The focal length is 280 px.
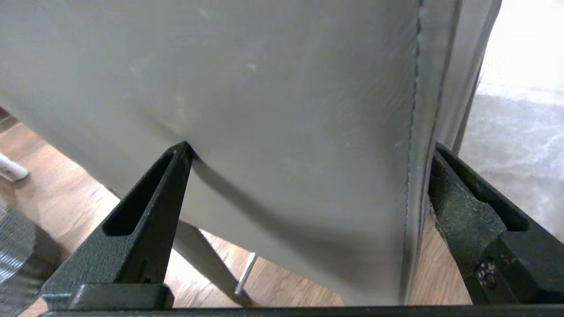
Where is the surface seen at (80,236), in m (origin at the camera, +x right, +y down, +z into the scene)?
(-0.740, 0.278, 1.018)

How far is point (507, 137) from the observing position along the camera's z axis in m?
0.825

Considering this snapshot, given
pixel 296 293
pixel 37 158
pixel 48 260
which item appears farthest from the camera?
pixel 37 158

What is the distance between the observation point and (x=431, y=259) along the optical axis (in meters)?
0.669

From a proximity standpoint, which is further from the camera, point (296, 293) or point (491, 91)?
point (491, 91)

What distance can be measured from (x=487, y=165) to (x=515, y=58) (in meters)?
0.536

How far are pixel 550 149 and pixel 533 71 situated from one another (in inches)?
14.32

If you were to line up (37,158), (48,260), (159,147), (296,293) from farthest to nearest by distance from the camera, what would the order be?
(37,158) → (48,260) → (296,293) → (159,147)

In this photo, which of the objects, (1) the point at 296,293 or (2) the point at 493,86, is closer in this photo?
(1) the point at 296,293

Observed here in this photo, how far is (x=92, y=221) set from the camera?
105.3cm

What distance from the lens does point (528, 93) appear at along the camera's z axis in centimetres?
90.7

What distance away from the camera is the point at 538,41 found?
1050 millimetres

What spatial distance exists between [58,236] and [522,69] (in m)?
1.794

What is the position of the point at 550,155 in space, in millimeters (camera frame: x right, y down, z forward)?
(723, -15, 757)

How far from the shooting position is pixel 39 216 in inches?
45.37

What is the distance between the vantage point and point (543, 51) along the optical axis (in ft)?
3.314

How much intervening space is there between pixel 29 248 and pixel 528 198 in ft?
4.747

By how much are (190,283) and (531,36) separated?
1501 millimetres

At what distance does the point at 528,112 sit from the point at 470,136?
19.5 cm

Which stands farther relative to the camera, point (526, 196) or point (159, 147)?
point (526, 196)

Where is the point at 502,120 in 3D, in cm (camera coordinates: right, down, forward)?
(67.8, -12.3, 86.6)

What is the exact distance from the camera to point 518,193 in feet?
2.340

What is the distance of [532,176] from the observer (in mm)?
733
